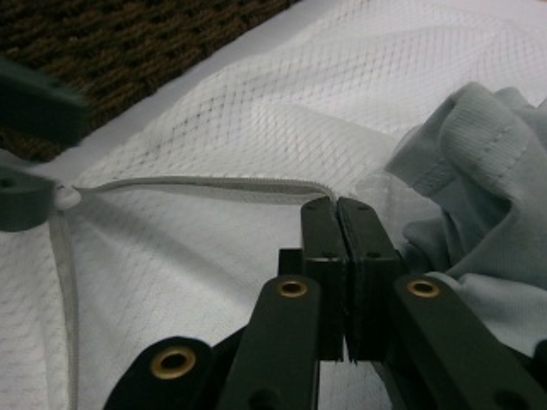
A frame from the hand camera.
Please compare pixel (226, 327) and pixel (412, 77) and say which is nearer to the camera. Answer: Pixel (226, 327)
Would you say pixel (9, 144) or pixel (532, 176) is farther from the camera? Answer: Pixel (9, 144)
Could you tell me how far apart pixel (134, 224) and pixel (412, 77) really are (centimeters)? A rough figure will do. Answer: About 19 cm
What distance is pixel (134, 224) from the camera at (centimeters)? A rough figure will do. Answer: About 17 cm
